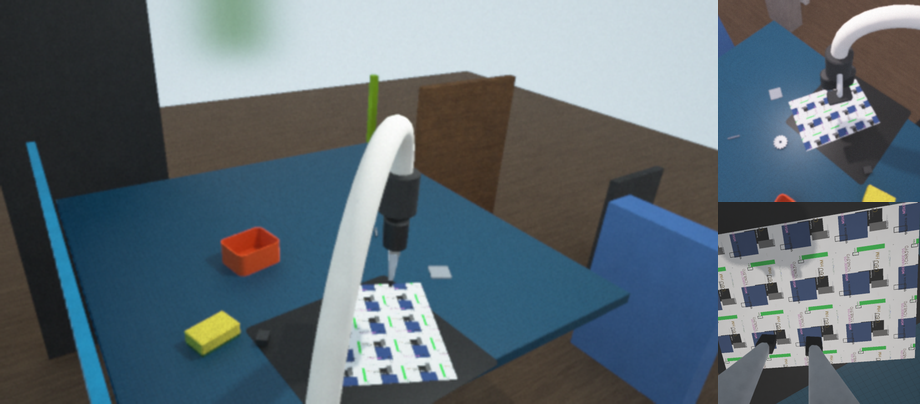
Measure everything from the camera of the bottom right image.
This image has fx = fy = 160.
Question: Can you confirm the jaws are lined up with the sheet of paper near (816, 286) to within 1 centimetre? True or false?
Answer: False

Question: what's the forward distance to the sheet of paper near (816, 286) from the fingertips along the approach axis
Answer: Roughly 11.6 centimetres

